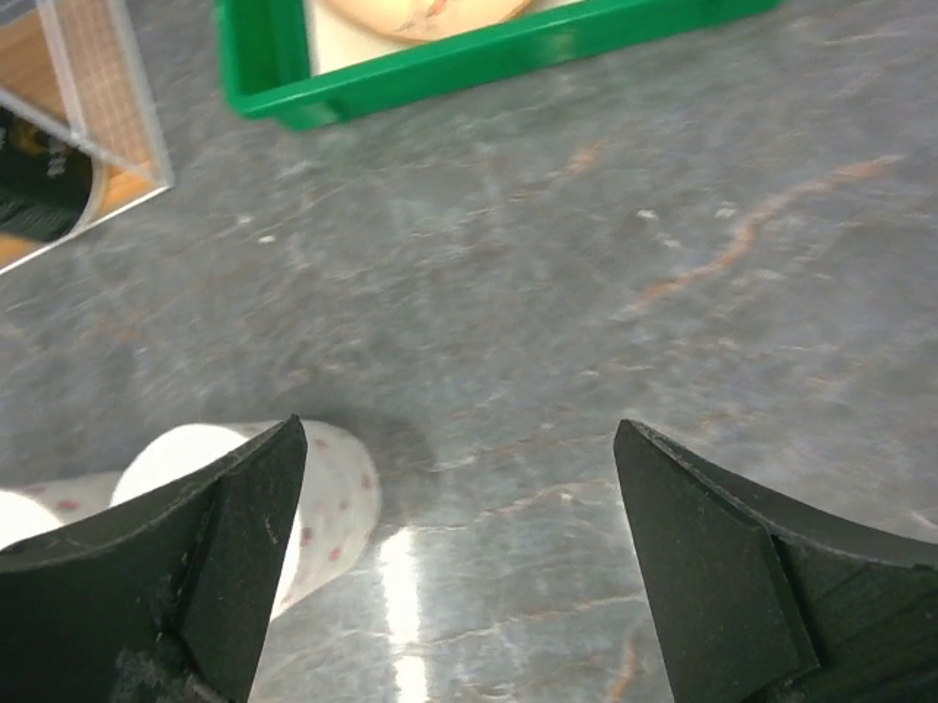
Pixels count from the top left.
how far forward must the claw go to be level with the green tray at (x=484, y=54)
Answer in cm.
Roughly 28.7 cm.
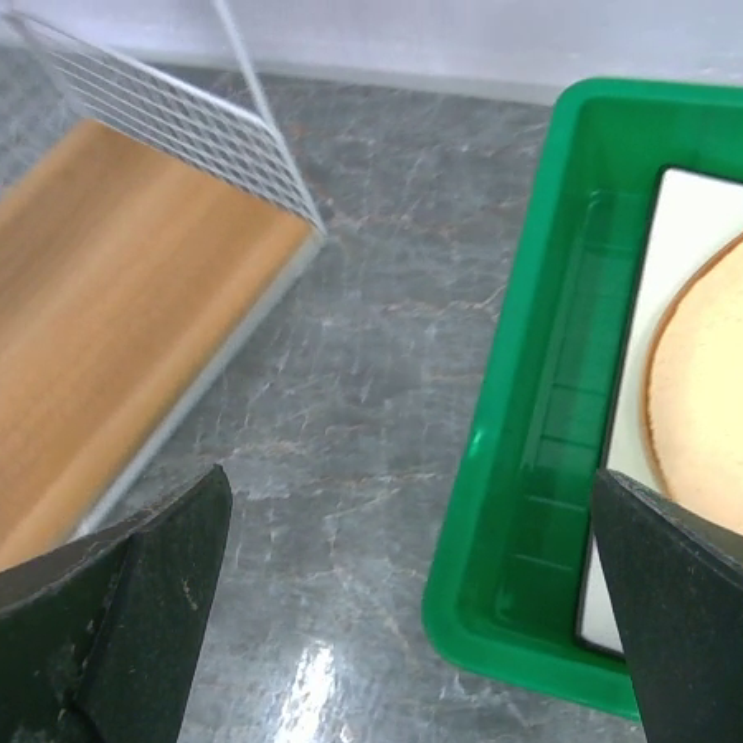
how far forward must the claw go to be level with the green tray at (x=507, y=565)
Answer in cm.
Roughly 3.7 cm.
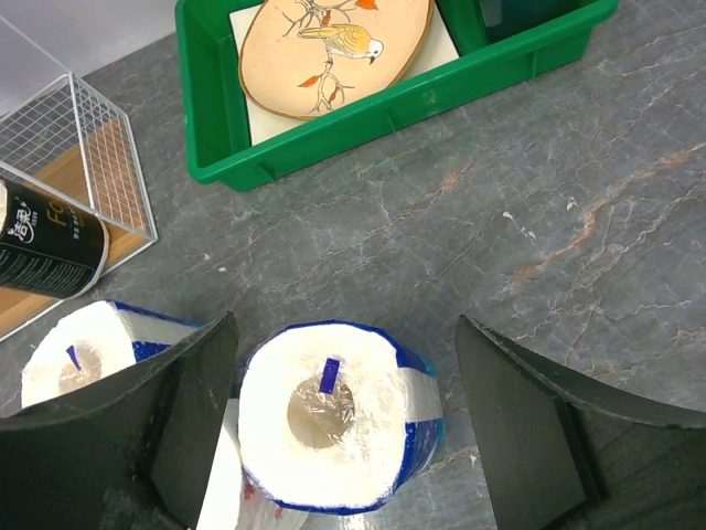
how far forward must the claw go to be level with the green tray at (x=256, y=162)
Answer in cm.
Roughly 23.6 cm.
